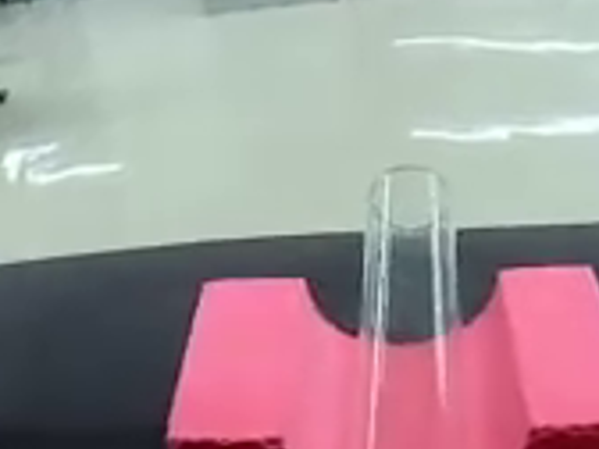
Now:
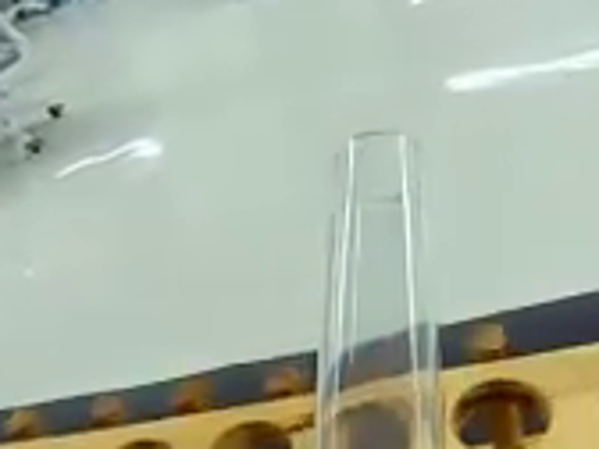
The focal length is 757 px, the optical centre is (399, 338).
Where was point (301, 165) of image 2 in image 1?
[214, 185]
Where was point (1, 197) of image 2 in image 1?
out of view
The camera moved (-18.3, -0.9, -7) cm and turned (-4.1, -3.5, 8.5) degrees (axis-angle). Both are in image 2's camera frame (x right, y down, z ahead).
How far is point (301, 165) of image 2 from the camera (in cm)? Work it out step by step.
Same point in image 1: (214, 185)
Lens distortion: too large to triangulate
Depth by eye ≈ 213.3 cm
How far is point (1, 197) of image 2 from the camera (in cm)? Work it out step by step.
Same point in image 1: out of view, so can't triangulate
Depth by eye ≈ 245.0 cm
